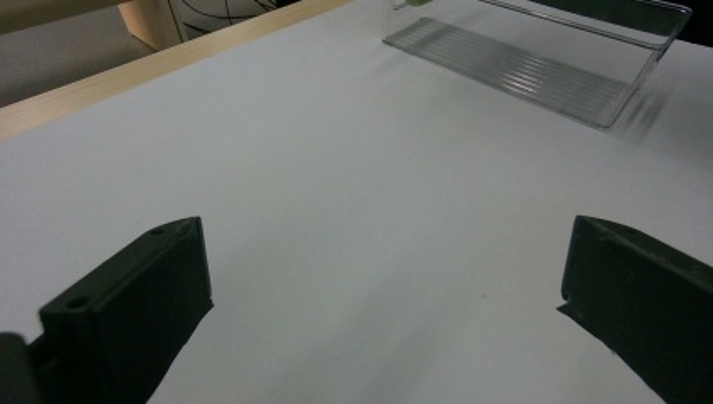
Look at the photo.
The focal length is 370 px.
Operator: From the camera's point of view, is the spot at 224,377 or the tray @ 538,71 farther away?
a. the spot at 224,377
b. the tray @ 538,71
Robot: b.
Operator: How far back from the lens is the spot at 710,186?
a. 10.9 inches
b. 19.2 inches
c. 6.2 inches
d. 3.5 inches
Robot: a.
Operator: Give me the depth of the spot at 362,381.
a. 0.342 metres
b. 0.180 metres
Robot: b.
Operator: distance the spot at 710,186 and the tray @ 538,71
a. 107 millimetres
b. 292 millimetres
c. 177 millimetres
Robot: c.
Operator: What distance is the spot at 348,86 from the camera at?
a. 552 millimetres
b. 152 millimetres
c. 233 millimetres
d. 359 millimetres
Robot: d.
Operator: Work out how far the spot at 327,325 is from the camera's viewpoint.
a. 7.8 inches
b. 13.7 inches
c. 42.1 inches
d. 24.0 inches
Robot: a.
